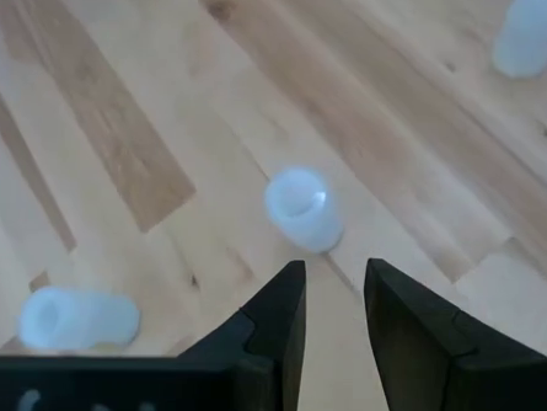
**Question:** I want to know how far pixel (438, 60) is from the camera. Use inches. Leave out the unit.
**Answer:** 10.2

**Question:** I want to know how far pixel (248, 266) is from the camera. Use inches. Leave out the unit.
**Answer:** 10.0

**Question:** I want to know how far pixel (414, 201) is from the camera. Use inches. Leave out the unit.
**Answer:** 9.3

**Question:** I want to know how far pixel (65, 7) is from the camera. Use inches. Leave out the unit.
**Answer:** 14.6

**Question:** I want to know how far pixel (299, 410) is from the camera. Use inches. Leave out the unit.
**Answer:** 8.7

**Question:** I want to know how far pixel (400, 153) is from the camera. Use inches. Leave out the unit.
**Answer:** 9.8

